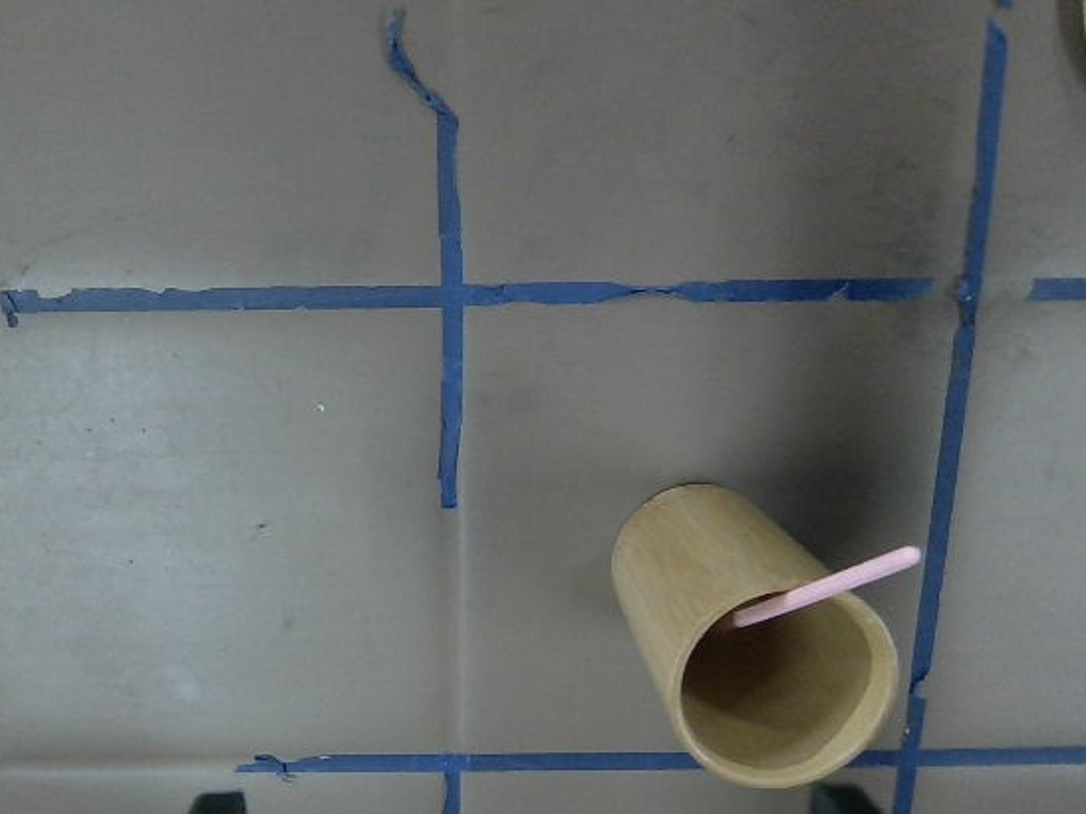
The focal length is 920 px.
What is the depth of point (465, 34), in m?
0.395
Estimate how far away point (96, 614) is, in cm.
46.0
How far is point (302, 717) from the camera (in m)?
0.473
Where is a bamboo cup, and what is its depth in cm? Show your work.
Position in the image: (775, 703)
Endpoints: (618, 536), (860, 751)
Span in pixels = sqrt((860 - 618)**2 + (751 - 536)**2) = 324 px
Actual span ~ 14.4 cm
Depth = focal length * actual span / span in pixels = 920 * 14.4 / 324 = 40.9 cm
